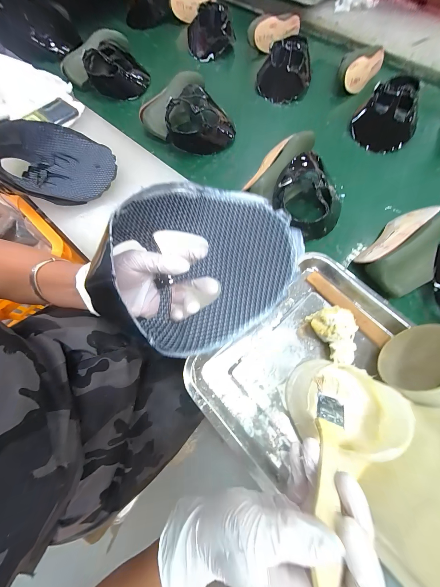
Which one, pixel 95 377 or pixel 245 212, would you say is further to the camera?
pixel 95 377

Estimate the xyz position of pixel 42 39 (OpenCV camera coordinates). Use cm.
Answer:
(-58.1, -82.9, 67.1)

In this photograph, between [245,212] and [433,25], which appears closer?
[245,212]

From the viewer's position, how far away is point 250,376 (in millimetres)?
281

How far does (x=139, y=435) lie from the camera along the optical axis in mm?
335

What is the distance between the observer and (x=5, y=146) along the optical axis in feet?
1.296

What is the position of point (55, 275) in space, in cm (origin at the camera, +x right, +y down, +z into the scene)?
(-19.0, -2.0, 23.7)

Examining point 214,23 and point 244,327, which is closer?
point 244,327

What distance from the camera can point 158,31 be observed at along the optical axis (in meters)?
0.775

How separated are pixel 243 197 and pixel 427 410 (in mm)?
288

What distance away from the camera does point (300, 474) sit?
177 mm

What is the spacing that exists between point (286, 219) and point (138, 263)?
160 mm

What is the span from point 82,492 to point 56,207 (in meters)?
0.450

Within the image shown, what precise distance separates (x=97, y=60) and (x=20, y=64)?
0.198 meters

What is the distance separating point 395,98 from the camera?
1.643 ft

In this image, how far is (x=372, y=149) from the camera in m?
0.511

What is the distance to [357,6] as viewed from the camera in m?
0.663

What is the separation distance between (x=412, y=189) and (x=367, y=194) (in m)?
0.116

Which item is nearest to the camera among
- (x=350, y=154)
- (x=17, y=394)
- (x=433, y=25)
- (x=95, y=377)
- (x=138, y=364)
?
(x=17, y=394)

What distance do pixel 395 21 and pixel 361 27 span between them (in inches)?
3.79

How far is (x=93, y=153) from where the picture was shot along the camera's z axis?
16.67 inches

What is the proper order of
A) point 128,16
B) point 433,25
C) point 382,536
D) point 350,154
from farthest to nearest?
point 128,16 → point 433,25 → point 350,154 → point 382,536

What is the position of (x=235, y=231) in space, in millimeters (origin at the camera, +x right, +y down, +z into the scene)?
(17, -68, 224)
